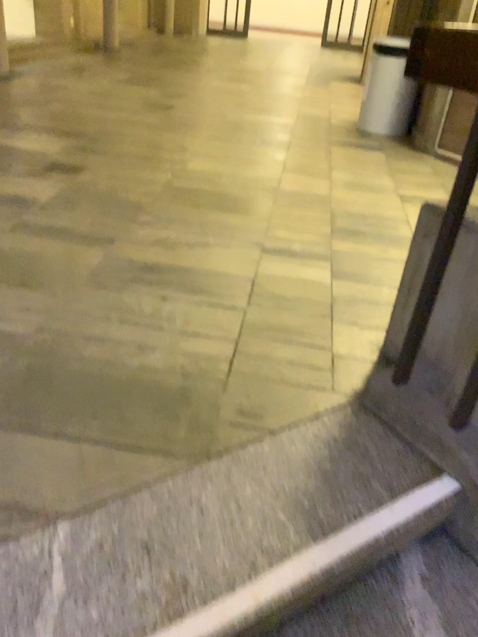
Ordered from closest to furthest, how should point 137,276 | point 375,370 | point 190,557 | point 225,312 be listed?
point 190,557, point 375,370, point 225,312, point 137,276

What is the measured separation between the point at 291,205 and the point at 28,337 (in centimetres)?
172

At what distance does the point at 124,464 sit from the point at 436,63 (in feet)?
3.66

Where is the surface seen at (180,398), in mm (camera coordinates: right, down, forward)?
(-158, 215, 1465)

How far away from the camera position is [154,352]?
163 cm

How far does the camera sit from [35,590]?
99 centimetres

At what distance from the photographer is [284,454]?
4.36 ft

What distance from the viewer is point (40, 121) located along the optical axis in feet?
13.2

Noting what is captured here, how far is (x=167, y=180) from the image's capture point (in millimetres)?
3069

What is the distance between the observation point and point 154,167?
3258 mm

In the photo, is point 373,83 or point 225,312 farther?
point 373,83

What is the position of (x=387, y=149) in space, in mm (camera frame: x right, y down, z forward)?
(1189, -1346, 4315)

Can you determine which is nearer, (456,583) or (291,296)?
(456,583)

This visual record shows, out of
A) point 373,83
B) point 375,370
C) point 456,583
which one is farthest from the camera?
point 373,83

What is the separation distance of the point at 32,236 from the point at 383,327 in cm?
146

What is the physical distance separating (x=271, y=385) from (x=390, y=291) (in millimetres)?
847

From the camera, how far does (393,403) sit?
4.77 ft

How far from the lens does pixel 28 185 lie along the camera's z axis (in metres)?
2.79

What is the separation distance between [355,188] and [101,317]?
2.10 m

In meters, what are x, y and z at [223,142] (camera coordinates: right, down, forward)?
(-0.12, -1.29, 3.96)

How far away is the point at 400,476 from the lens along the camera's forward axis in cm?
130

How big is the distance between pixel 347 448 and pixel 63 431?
0.70 metres

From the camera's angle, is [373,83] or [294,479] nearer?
[294,479]
